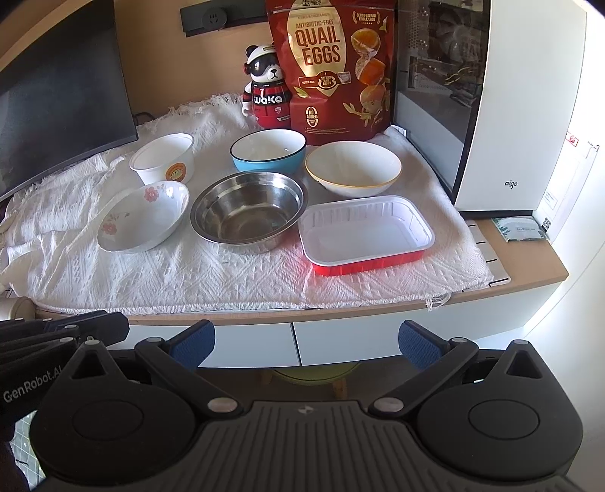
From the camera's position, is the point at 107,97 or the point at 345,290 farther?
the point at 107,97

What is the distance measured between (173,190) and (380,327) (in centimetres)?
43.0

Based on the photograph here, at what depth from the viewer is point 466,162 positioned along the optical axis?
0.343 metres

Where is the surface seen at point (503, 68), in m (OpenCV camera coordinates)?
(0.251, -0.237, 0.230)

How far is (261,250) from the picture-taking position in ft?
1.282

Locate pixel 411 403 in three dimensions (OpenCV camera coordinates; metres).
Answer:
(0.025, 0.034, 0.056)

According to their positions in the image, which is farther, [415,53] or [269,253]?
[415,53]

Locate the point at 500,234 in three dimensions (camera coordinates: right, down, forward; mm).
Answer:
(331, -36, 397)

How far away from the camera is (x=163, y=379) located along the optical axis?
0.209 ft

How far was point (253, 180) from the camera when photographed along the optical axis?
1.482 feet

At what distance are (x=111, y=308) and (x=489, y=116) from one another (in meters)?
0.595

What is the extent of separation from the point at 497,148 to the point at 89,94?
0.863 meters

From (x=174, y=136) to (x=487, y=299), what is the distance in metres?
0.679

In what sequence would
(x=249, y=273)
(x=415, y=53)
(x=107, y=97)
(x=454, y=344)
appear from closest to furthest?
(x=454, y=344), (x=249, y=273), (x=415, y=53), (x=107, y=97)

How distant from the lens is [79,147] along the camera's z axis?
0.542 meters

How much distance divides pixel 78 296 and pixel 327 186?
0.449m

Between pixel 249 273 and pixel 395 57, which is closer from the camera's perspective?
pixel 249 273

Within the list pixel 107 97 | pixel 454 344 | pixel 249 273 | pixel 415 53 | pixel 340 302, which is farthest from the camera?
pixel 107 97

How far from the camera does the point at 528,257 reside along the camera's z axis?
1.181 feet

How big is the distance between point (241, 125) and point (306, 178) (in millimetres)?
277

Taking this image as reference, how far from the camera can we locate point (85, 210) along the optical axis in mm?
477

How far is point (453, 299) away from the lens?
12.90 inches

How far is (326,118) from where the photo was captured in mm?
560
